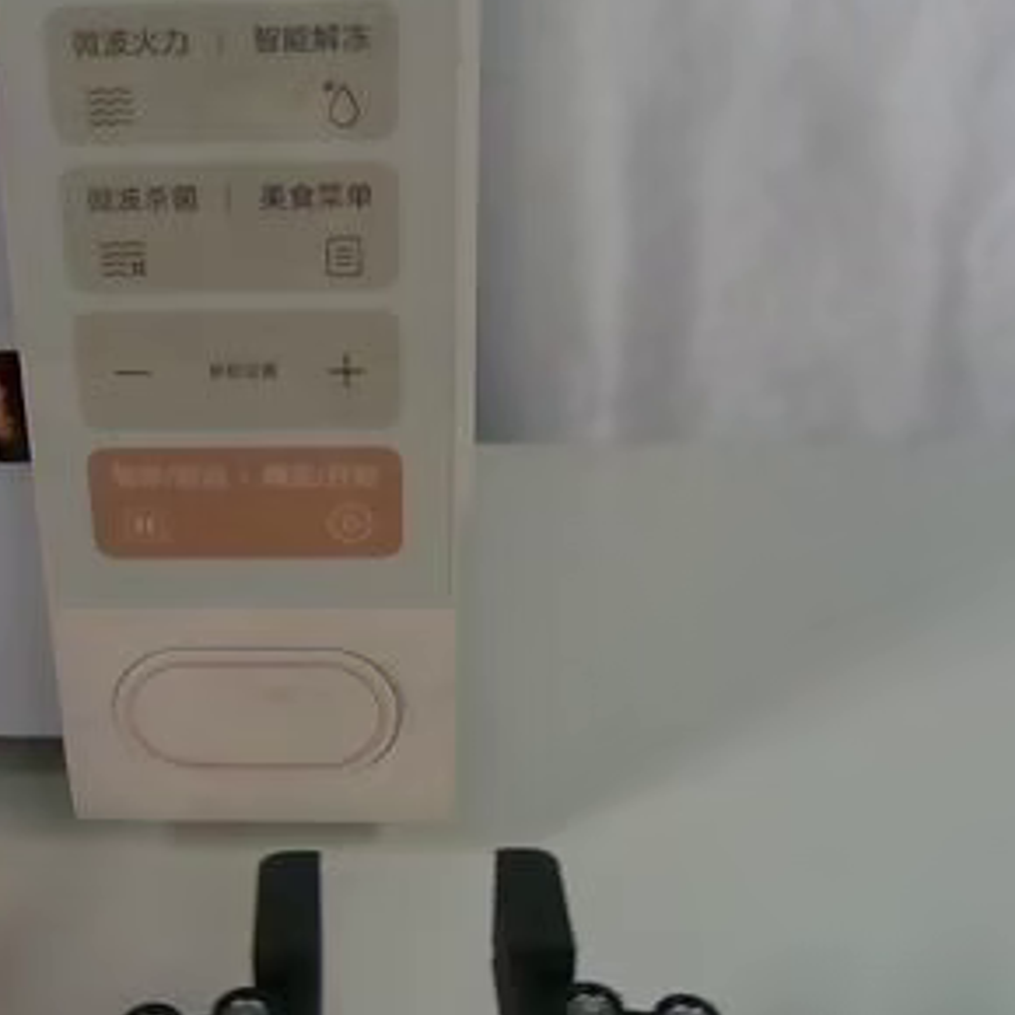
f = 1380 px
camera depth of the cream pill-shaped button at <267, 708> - 28 centimeters
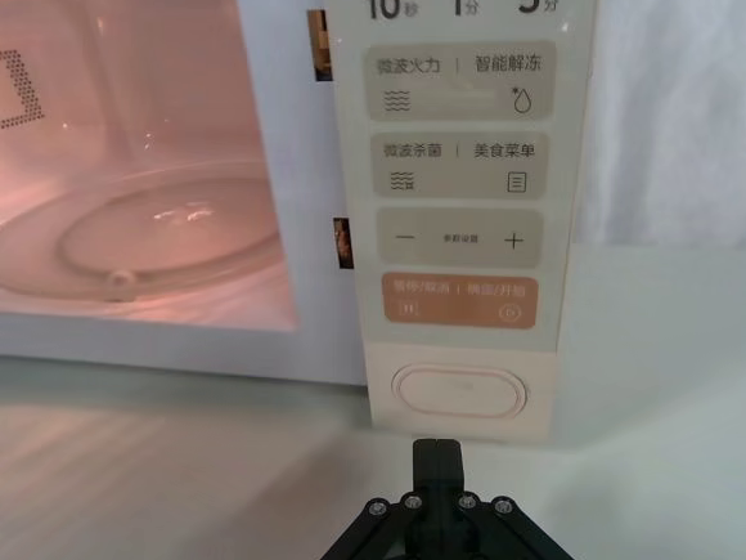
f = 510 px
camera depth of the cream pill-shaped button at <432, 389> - 22 centimeters
